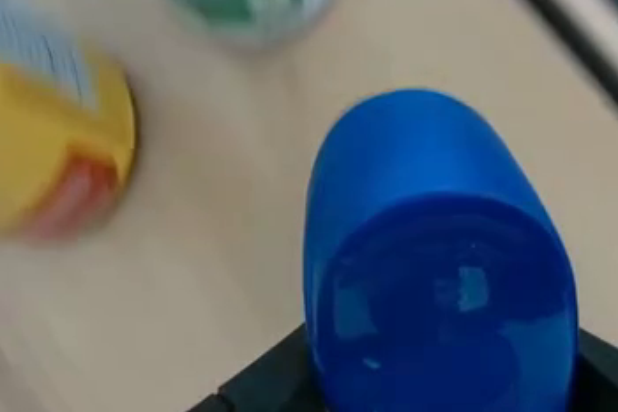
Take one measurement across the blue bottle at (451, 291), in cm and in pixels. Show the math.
Actual span ≈ 3.7 cm
Edges: (304, 291), (574, 291)
Span in the image = 574 - 304 = 270 px
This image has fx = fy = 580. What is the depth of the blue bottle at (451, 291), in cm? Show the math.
Depth = focal length * actual span / span in the image = 580 * 3.7 / 270 = 7.9 cm
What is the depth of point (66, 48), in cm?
16.2
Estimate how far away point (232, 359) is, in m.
0.20
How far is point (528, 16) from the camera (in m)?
0.19
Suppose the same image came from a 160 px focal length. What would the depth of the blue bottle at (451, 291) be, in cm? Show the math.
Depth = focal length * actual span / span in the image = 160 * 3.7 / 270 = 2.2 cm
